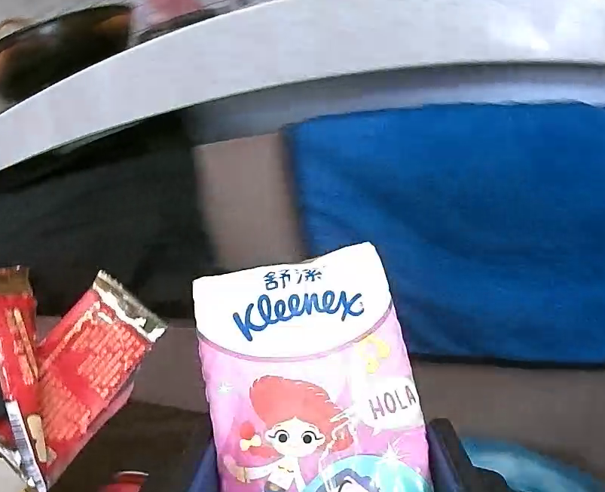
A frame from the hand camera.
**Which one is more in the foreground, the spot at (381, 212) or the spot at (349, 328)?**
spot at (349, 328)

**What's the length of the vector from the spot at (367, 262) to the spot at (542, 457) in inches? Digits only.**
10.8

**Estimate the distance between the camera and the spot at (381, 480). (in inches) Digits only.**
3.7

